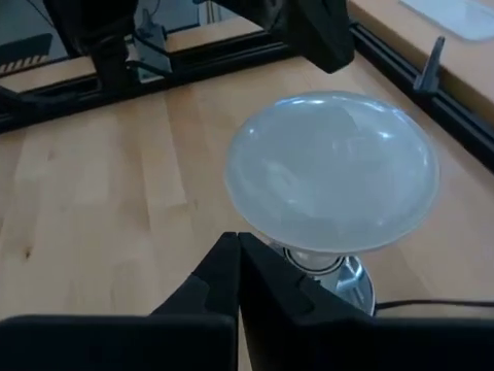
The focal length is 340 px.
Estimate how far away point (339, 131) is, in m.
0.16
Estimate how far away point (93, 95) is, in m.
0.50
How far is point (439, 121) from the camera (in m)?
0.38
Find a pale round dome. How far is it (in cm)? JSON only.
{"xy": [331, 173], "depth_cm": 15.1}
